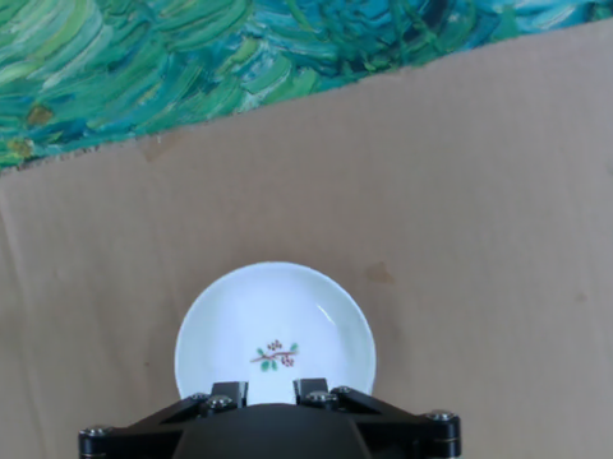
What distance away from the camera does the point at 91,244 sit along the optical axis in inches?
12.16

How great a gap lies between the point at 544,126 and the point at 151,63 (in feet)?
0.708

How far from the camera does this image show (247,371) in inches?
12.20

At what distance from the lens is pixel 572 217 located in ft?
1.057

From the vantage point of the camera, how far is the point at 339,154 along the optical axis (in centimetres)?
31.5

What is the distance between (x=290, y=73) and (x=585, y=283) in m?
0.197

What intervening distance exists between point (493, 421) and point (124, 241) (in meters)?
0.224

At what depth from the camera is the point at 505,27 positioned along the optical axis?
32.2cm

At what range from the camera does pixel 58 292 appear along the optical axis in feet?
1.009

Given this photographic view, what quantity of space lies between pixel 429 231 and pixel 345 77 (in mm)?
96

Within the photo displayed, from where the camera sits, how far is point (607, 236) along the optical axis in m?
0.323

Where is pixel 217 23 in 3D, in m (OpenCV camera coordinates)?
(-0.048, -0.112, 0.314)

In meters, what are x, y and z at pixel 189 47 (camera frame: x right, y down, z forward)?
(-0.064, -0.099, 0.313)

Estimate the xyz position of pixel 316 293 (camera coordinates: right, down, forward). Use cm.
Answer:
(0.5, 3.4, 30.8)

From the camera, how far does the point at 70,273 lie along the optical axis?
1.010 feet

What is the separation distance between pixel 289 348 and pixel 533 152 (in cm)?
16.9

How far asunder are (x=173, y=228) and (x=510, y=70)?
0.202m

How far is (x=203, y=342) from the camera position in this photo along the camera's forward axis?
0.306 m
